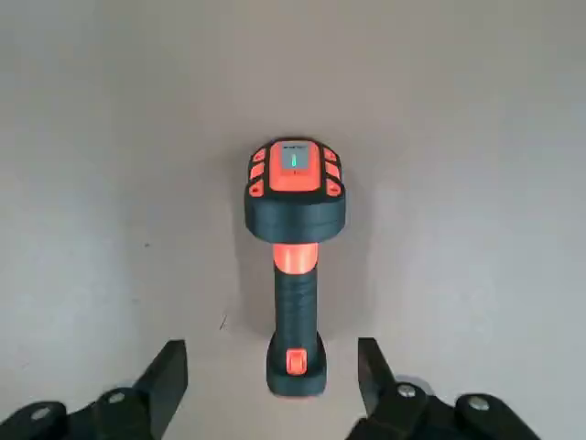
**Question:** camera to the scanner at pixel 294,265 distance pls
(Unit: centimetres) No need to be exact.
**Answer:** 24

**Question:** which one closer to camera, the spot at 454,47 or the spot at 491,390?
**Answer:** spot at 454,47

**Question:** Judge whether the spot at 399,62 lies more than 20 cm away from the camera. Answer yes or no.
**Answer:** Yes.

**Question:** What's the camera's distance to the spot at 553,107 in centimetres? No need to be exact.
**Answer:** 29

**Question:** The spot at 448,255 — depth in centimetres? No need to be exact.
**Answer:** 31

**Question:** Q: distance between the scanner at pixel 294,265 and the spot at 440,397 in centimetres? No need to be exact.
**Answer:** 23

